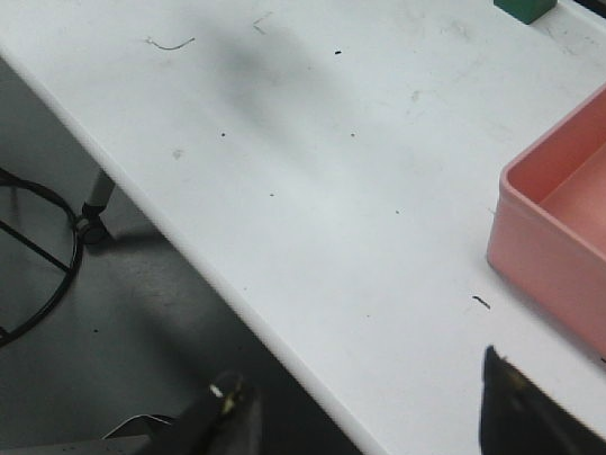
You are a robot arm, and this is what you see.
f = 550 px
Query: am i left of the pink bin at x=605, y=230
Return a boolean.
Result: True
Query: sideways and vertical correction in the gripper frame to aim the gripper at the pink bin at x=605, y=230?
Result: Right: 7.7 inches; down: 2.6 inches
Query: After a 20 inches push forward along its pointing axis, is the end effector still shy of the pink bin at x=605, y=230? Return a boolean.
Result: False
